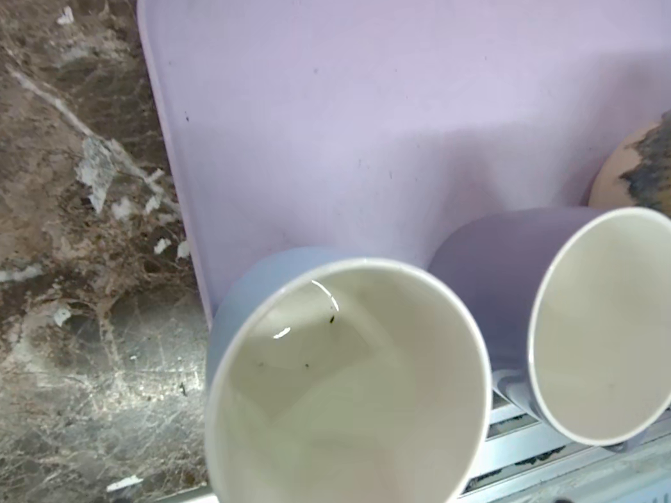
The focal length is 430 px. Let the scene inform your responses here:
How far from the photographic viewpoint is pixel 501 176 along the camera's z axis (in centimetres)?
24.1

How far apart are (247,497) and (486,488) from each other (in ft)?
0.671

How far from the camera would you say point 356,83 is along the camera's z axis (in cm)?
21.2

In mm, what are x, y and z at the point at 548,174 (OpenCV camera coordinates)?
(122, -41, 250)

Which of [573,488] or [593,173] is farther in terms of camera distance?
[573,488]

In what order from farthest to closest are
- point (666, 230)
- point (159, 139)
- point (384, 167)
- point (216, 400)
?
point (384, 167) > point (159, 139) > point (666, 230) > point (216, 400)

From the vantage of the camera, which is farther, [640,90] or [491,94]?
[640,90]

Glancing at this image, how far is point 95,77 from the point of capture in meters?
0.183

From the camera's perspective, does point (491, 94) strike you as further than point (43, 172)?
Yes

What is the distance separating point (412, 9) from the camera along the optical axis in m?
0.217

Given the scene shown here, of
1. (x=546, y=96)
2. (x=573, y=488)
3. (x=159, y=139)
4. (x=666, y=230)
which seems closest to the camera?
(x=666, y=230)

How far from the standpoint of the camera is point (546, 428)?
0.893 ft

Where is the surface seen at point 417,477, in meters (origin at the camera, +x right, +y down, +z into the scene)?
(0.026, 0.068, 0.135)

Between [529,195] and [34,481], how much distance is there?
28.3cm

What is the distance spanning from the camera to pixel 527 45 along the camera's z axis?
0.238 m

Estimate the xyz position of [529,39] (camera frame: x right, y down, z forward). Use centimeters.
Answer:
(10.5, -10.6, 23.8)

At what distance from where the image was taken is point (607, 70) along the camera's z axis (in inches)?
10.05

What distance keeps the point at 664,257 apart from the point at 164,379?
0.222 metres

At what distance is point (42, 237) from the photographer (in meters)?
0.182

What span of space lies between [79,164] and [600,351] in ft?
0.794

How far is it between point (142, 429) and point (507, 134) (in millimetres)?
235

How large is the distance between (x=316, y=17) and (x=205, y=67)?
55mm

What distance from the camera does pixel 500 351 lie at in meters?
0.164
